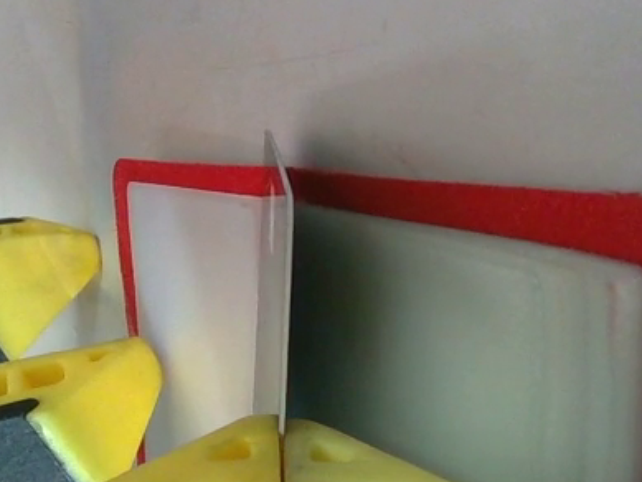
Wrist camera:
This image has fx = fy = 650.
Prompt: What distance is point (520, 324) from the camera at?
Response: 8.9 centimeters.

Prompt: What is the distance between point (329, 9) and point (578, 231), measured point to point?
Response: 6.3 centimeters.

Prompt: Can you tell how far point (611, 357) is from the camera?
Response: 7.7 centimeters.

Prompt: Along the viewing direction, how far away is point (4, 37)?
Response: 36.9 centimeters.

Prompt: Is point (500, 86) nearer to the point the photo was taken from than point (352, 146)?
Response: Yep.

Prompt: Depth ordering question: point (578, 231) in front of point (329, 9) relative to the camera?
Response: Yep.

